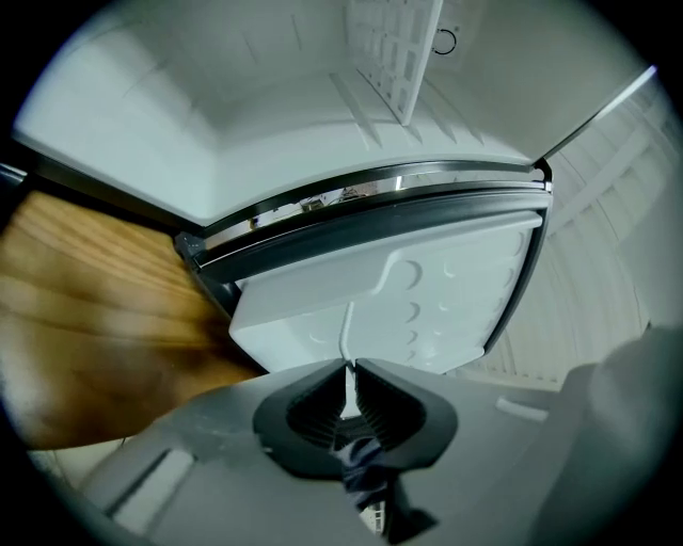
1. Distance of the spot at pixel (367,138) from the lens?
Somewhere near 0.116 m.
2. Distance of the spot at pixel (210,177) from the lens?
Somewhere near 0.118 m.
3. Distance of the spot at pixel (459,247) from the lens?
Somewhere near 0.156 m.
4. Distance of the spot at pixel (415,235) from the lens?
Somewhere near 0.132 m.
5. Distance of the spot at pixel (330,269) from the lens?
Somewhere near 0.126 m.
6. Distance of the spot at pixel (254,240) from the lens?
Somewhere near 0.124 m.
